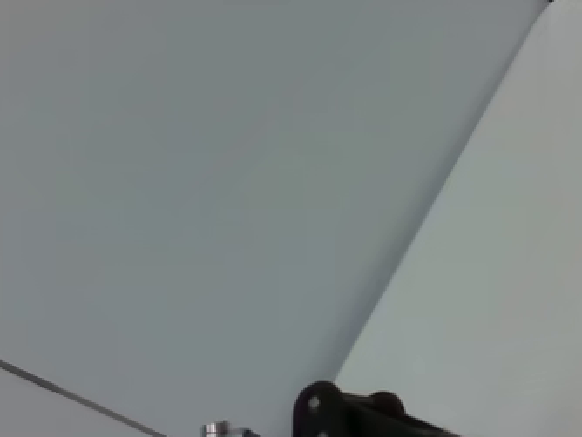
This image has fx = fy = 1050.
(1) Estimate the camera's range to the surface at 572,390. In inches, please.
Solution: 21.1 inches
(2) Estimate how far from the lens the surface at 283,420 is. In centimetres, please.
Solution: 74.4 centimetres
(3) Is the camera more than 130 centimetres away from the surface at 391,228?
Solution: no
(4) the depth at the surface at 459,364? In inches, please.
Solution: 24.8 inches
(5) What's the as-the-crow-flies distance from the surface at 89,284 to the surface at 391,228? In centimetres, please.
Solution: 21.6 centimetres
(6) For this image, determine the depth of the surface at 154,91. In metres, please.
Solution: 0.675 metres
